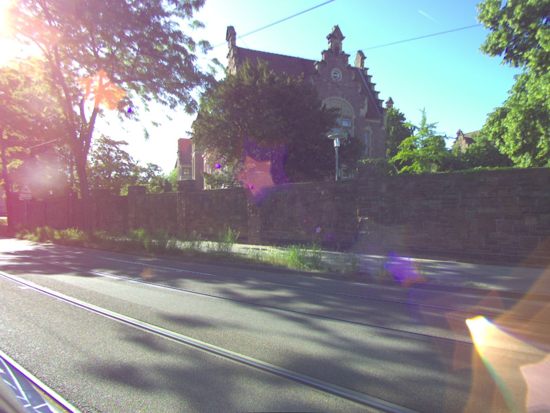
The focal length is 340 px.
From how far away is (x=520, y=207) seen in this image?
26.1 ft

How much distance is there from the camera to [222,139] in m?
19.0

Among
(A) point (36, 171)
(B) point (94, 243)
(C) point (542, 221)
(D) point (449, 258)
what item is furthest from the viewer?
(A) point (36, 171)

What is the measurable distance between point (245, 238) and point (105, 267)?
533 cm

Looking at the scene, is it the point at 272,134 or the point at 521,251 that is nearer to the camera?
the point at 521,251

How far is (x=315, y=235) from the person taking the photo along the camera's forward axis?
11713 mm

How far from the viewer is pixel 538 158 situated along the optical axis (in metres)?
15.4

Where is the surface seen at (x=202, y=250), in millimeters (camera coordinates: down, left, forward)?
(1356, 2327, 11053)

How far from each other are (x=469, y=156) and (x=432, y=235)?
228ft

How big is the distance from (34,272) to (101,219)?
1413 centimetres

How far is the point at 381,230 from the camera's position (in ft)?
33.5

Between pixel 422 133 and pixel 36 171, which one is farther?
pixel 422 133

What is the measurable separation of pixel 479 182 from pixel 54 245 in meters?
18.1

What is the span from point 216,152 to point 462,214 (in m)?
17.1

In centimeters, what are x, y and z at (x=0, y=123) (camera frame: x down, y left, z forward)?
(-494, 1673, 2136)

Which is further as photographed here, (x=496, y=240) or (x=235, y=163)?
(x=235, y=163)

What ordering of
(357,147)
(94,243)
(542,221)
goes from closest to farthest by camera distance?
(542,221), (94,243), (357,147)

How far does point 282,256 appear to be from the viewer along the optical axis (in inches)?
357

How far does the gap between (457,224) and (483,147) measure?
68.5 meters

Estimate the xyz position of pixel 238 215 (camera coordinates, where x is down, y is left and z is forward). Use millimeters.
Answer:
(379, 1523, 14199)

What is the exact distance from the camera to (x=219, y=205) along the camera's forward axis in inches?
589

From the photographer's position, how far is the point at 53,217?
2762 centimetres

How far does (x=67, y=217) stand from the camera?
25.6 meters
